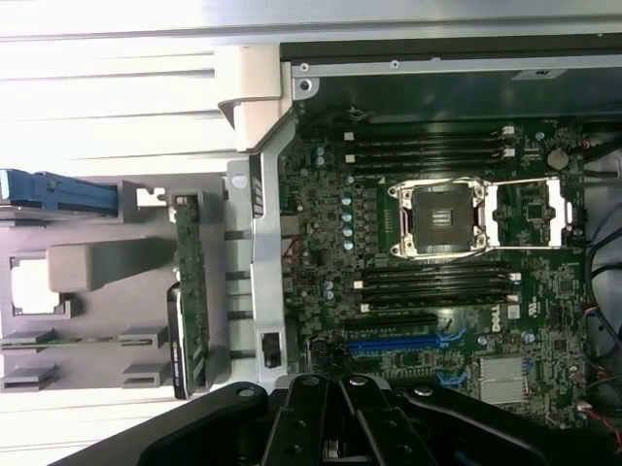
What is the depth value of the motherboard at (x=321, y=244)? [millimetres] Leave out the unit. 360
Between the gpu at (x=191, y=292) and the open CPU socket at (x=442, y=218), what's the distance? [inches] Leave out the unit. 9.3
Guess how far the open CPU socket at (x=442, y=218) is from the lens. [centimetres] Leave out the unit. 36.2
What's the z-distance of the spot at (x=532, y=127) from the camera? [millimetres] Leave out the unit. 364
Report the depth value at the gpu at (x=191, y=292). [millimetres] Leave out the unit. 312
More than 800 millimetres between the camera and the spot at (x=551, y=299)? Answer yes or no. No.
